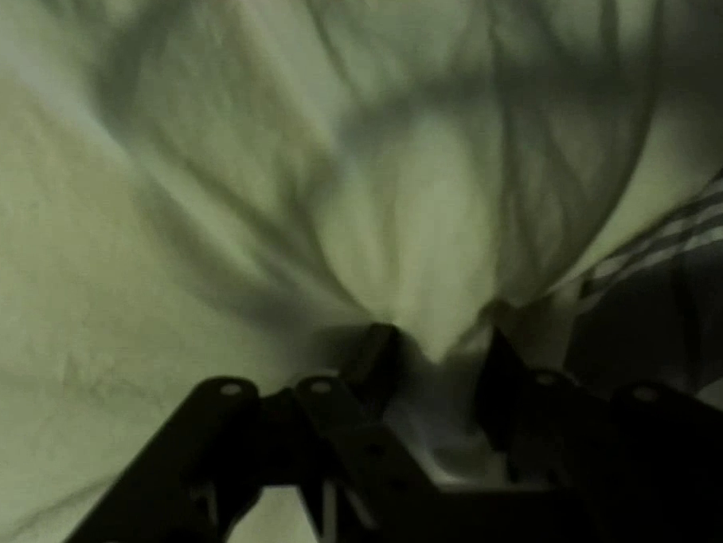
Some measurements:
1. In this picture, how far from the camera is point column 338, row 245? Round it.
Approximately 16 centimeters.
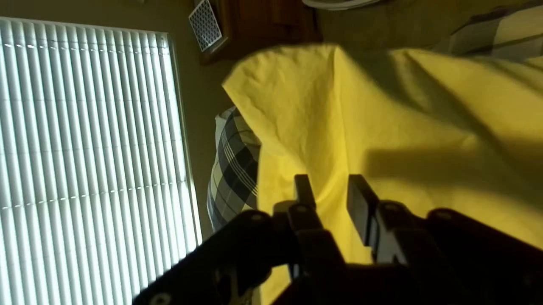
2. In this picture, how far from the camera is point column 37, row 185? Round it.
Approximately 121 centimeters.
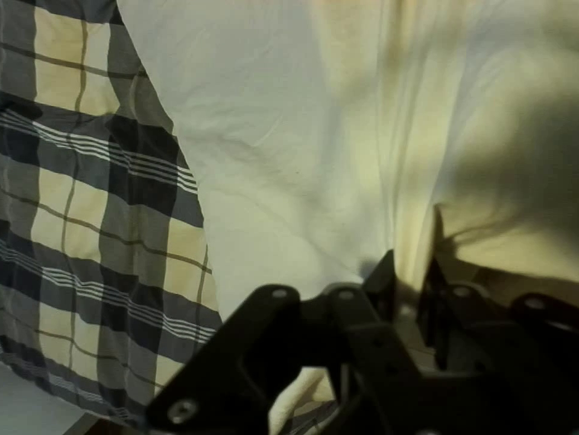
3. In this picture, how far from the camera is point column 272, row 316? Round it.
Approximately 12 centimeters.
